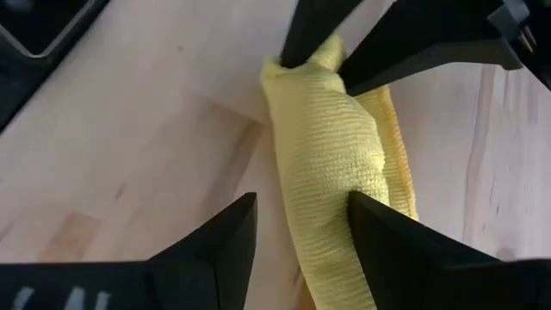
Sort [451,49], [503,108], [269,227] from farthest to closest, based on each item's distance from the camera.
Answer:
[503,108] → [269,227] → [451,49]

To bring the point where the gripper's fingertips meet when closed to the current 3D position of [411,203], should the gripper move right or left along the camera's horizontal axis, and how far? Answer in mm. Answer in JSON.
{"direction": "right", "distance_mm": 55}

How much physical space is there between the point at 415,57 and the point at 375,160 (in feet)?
0.148

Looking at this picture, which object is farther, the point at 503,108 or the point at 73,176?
the point at 503,108

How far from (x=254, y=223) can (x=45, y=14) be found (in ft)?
0.364

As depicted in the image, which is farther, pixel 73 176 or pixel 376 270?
pixel 73 176

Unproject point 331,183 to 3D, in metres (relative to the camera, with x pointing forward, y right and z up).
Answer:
(0.108, 0.021, -0.011)

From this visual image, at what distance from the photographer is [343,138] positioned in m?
0.111

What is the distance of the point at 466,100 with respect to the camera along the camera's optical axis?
18.0cm

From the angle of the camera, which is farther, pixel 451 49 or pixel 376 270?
pixel 451 49

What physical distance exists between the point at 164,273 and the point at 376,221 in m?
0.063

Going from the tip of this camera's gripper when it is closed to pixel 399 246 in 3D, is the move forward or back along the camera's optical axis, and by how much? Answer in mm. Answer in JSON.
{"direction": "back", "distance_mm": 39}

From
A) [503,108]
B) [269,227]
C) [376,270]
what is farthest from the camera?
[503,108]

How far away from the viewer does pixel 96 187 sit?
114 millimetres

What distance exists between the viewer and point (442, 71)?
0.594 ft

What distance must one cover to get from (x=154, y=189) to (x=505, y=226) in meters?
0.192

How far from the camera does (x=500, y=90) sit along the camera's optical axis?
0.628 feet

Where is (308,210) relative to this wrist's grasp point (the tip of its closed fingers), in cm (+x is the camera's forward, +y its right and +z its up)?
(0.1, 0.1, -0.3)

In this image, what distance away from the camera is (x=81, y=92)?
0.402 feet

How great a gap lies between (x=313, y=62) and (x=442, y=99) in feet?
0.333

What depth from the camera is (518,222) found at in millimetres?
165

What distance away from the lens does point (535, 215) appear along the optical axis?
170 millimetres

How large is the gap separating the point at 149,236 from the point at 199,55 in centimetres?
8.9

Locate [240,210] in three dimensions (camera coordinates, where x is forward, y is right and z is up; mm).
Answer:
(88, -12, -17)

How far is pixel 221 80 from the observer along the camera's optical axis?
14.1 centimetres

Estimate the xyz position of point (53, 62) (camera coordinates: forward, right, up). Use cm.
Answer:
(12.0, -9.7, 4.1)

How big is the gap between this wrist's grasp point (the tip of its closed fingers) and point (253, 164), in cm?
3.6
